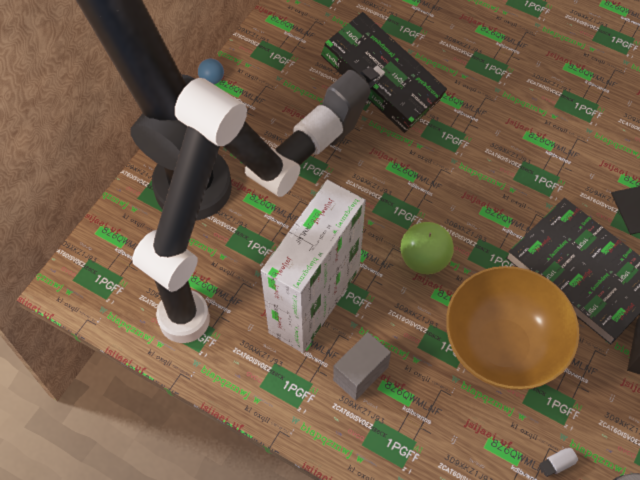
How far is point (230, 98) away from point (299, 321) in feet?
1.083

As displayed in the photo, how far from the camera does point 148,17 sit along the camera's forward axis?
1.118 m

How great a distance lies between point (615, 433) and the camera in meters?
1.235

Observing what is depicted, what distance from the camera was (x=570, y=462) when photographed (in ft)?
3.941

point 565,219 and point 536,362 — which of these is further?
point 565,219

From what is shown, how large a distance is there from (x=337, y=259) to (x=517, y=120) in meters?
0.468

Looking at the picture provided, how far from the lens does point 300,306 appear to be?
1.148m

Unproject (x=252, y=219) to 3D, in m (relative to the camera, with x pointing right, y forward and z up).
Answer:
(-0.103, 1.393, 0.031)

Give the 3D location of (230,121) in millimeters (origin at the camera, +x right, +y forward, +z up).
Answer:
(-100, 1012, 132)

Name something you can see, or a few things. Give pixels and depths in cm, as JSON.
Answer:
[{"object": "box", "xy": [313, 265], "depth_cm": 112.8}]

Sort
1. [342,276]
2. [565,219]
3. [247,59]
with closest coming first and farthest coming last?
[342,276] → [565,219] → [247,59]

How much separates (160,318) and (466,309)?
0.433 metres

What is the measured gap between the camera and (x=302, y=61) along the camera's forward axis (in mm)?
1539

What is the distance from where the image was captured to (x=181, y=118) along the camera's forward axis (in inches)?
40.24

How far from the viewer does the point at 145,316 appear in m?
1.317

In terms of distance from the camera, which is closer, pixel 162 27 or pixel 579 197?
pixel 579 197

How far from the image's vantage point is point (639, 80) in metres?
1.521

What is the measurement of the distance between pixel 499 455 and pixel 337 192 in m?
0.415
